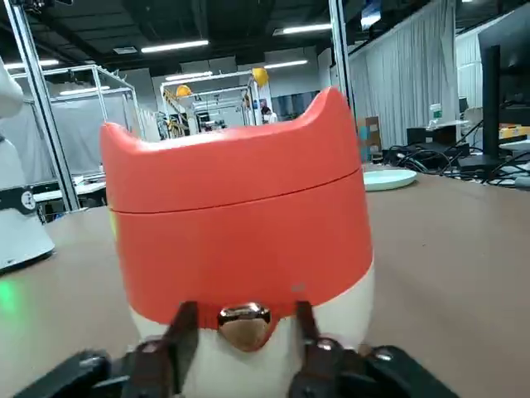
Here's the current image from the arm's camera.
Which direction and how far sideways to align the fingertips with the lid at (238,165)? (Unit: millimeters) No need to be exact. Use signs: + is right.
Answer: -4
